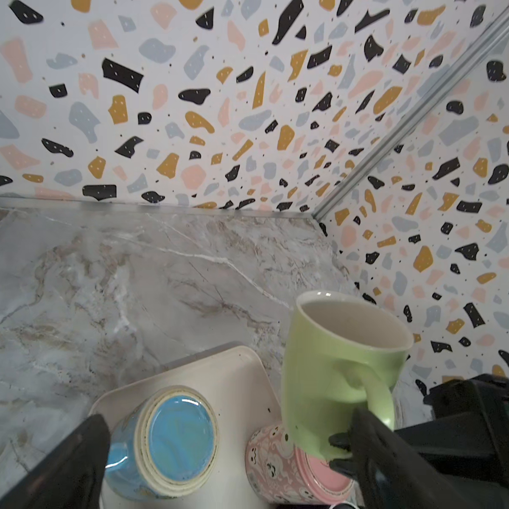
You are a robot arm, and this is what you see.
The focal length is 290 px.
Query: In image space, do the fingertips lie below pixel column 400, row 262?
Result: Yes.
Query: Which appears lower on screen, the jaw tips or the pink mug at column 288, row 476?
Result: The pink mug at column 288, row 476 is lower in the 2D image.
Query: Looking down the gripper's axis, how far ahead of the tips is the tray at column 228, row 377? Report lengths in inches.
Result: Roughly 10.4 inches.
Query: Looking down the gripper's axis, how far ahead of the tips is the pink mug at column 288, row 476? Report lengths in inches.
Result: Roughly 4.9 inches.
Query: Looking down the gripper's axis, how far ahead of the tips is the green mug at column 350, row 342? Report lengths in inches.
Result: Roughly 3.1 inches.
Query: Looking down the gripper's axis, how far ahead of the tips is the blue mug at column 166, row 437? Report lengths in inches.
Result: Roughly 4.1 inches.
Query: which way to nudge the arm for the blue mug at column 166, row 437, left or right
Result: From what I can see, left.
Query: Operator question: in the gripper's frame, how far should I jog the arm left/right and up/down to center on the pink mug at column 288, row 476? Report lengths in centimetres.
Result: Aligning the claw with the pink mug at column 288, row 476 in the gripper's frame takes 6.6 centimetres to the right and 24.7 centimetres down.
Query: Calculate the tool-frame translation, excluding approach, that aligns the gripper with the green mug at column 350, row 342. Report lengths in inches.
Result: Move 3.0 inches to the right and 1.2 inches down.
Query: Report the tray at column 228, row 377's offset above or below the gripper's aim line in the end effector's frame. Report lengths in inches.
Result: The gripper's vertical error to the tray at column 228, row 377, expressed in its own frame, is 10.0 inches down.
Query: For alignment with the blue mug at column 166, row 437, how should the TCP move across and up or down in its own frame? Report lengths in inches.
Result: To center the blue mug at column 166, row 437 on the tool axis, the gripper moves 2.2 inches to the left and 6.0 inches down.
